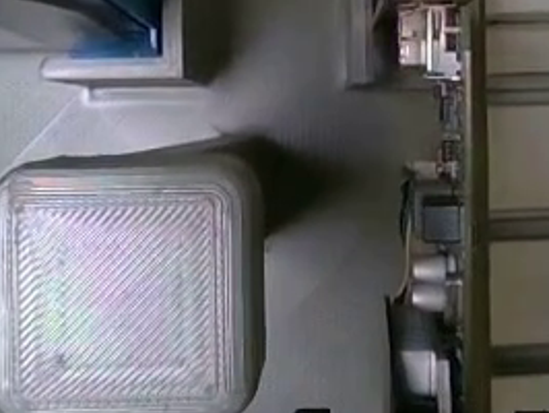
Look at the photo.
For pixel (248, 110) versus pixel (157, 34), the deeper object is pixel (248, 110).
For pixel (287, 321) versus pixel (436, 29), the deeper object is pixel (287, 321).
For pixel (85, 75) versus pixel (440, 405), the deeper object is pixel (85, 75).
Pixel (128, 255) lies at roughly eighty-nine millimetres from the camera.
